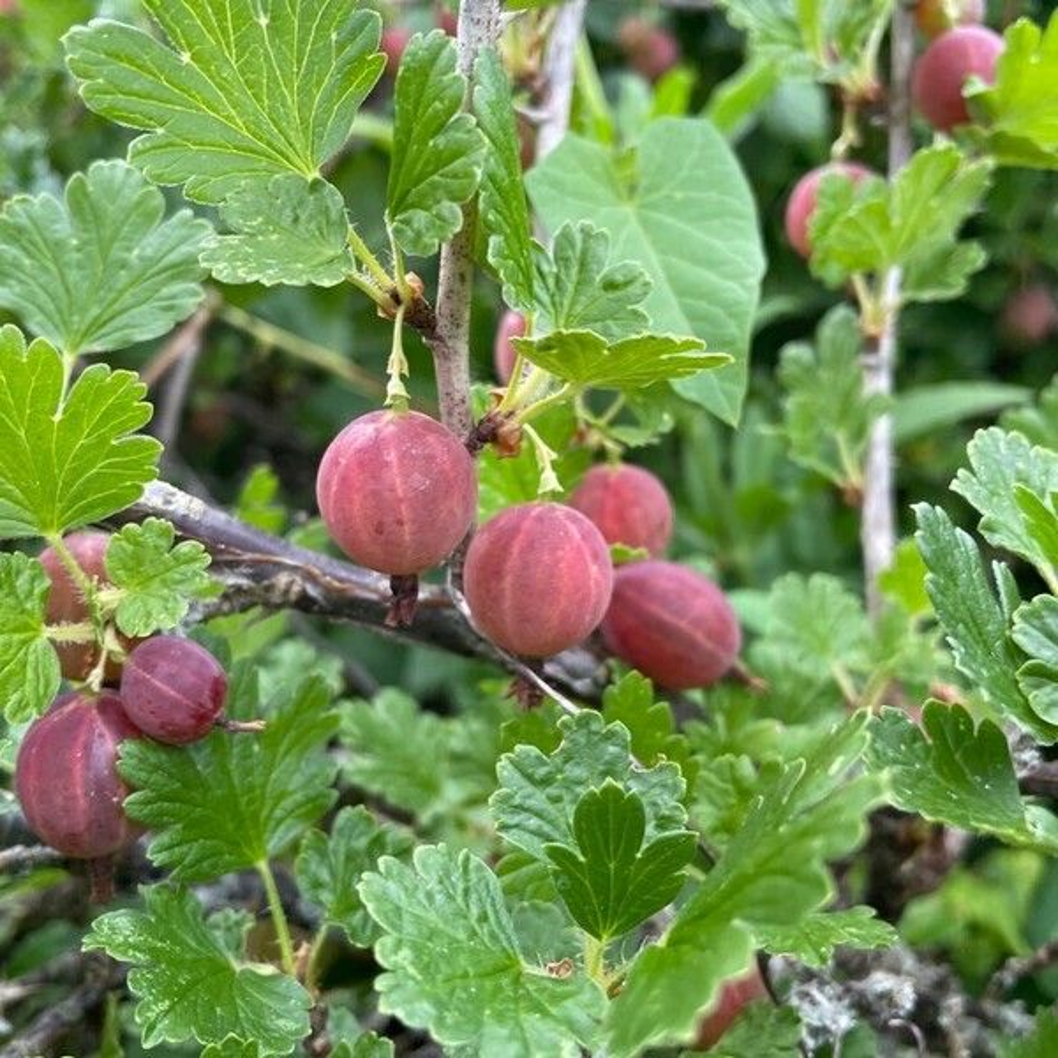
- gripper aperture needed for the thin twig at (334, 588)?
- About 0.7 cm
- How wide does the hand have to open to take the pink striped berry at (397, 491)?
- About 1.8 cm
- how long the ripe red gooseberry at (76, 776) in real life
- About 1.9 cm
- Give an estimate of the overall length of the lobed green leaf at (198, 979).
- About 2.7 cm
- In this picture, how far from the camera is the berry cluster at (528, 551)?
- About 23.9 cm
